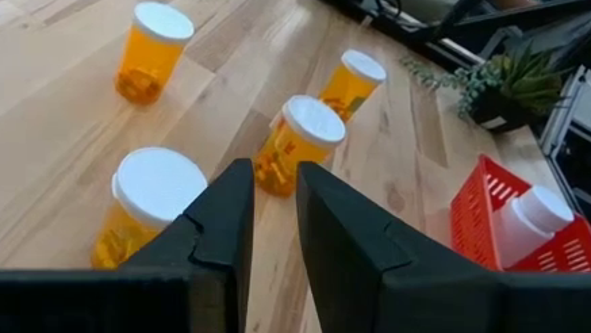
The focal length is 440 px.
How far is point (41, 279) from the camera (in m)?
0.04
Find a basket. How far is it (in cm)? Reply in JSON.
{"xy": [571, 253], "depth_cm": 36.5}
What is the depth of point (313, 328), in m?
0.26
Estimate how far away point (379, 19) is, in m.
0.72
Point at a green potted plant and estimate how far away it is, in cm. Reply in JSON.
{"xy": [509, 88], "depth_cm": 55.6}
